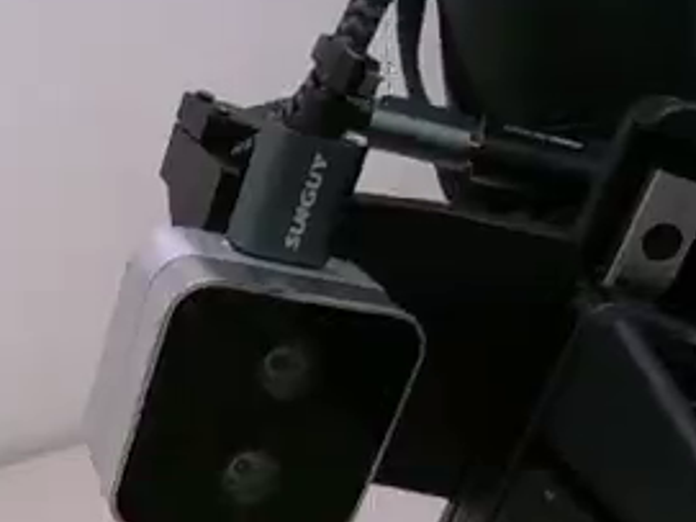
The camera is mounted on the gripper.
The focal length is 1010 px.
Could you check if the spot at (x=607, y=284) is closer to the camera than 0.2 m? (Y/N) -> Y.
The spot at (x=55, y=312) — depth? Give it in m. Digits only. -> 0.994
how much further back is the spot at (x=86, y=327) compared to the spot at (x=571, y=489)
Give it in m. Digits only. -> 0.864
Which sits in front relative to the camera, the spot at (x=181, y=420) or the spot at (x=658, y=196)? -> spot at (x=181, y=420)
Give me the depth of the spot at (x=32, y=201). Give it in m. Digits only. -> 0.956
The spot at (x=32, y=201) from the spot at (x=658, y=196), distance? Give it in m. Digits only. -> 0.873
how far between the spot at (x=55, y=312) and the spot at (x=86, y=327)
Give it in m. Digits only. -> 0.035
